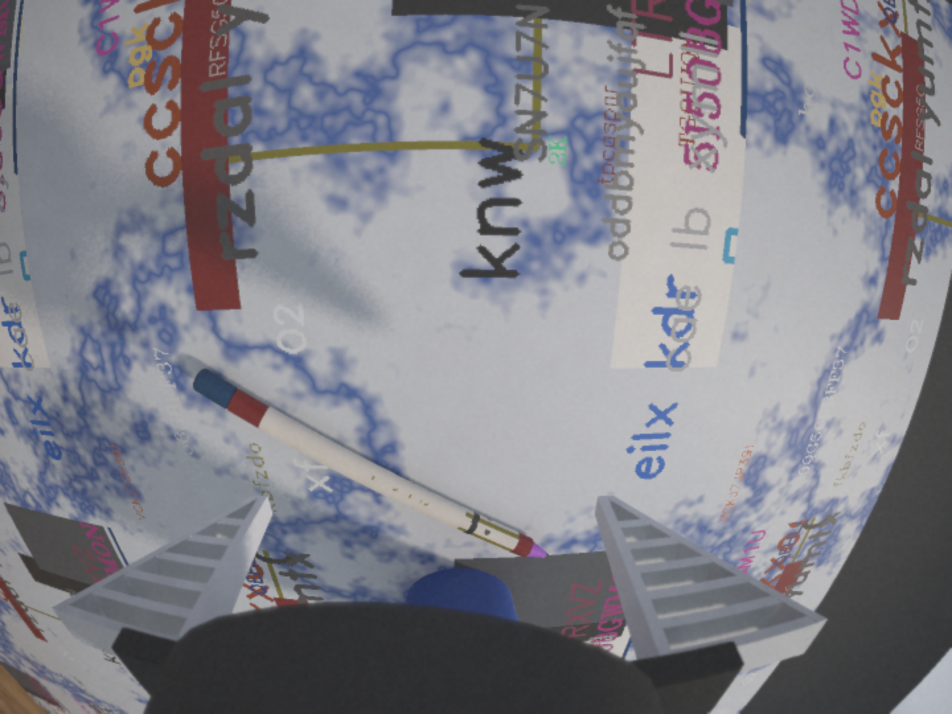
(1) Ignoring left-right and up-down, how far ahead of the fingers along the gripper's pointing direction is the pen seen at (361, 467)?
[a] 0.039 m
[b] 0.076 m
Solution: [a]
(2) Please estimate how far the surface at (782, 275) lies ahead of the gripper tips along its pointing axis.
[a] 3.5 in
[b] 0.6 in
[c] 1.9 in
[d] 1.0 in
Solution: [c]
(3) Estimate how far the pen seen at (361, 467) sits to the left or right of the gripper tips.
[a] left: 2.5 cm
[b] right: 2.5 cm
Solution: [a]
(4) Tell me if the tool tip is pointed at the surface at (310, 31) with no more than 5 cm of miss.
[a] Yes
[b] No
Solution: [b]
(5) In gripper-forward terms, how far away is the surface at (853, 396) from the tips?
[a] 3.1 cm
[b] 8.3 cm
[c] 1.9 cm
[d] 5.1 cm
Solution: [d]
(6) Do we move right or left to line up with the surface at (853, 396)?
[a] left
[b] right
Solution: [b]
